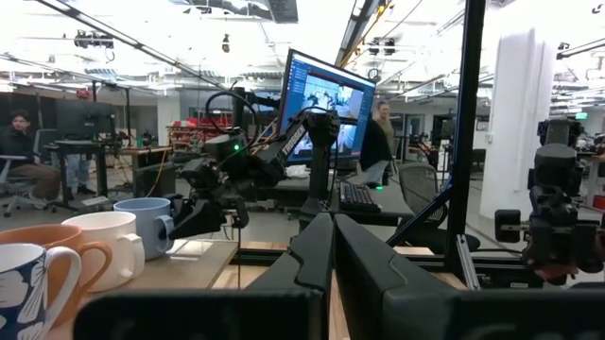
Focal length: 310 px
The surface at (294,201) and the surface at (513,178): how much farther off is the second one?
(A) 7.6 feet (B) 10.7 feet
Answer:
A
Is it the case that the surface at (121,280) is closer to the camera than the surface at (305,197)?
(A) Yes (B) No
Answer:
A
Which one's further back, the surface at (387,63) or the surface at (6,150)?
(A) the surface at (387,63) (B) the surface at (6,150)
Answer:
A
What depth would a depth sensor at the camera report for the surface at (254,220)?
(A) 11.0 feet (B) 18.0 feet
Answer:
A
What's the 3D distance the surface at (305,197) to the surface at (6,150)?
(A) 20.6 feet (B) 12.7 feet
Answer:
B
